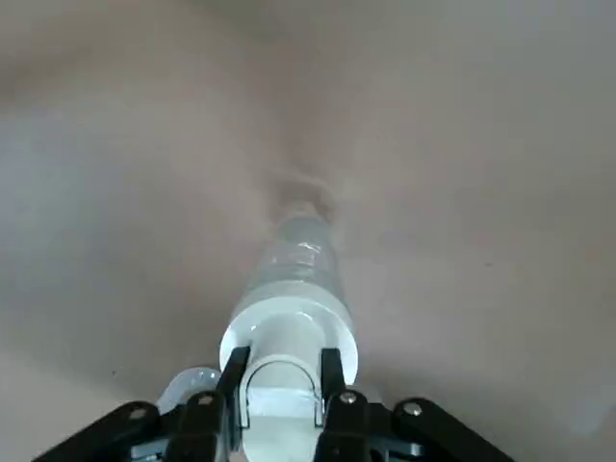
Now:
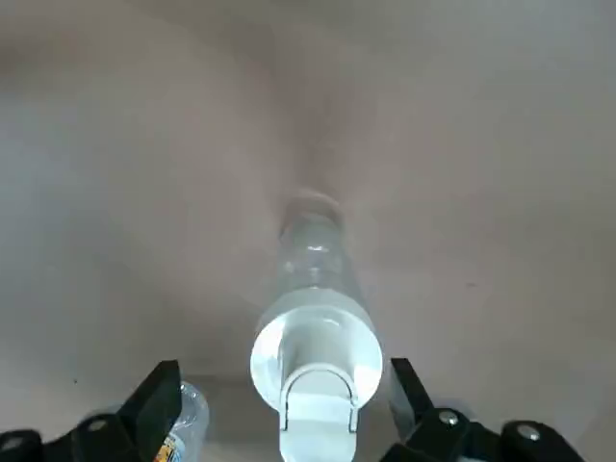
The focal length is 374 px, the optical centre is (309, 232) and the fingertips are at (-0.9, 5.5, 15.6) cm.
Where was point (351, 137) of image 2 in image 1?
[344, 124]
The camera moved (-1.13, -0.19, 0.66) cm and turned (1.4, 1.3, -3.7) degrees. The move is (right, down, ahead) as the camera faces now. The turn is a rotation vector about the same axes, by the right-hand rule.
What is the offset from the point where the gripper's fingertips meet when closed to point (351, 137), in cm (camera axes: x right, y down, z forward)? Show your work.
In image 1: (344, 124)
Lens distortion: small
Without the rotation = (344, 124) rotated by (-1.4, -1.3, 3.7) degrees = (342, 136)
Shift in x = 342 - 351 = -9 px, too small to triangulate
Estimated depth ≈ 36.1 cm
Right of the camera = (x - centre x) * depth / focal length = (351 - 309) * 36.1 / 374 = 4.1 cm
Down from the camera = (y - centre y) * depth / focal length = (137 - 232) * 36.1 / 374 = -9.2 cm
Offset = (right, down, depth) - fingertips = (4.1, -9.2, 36.1) - (-0.9, 5.5, 15.6) = (5.0, -14.7, 20.5) cm
Between the fingers? no
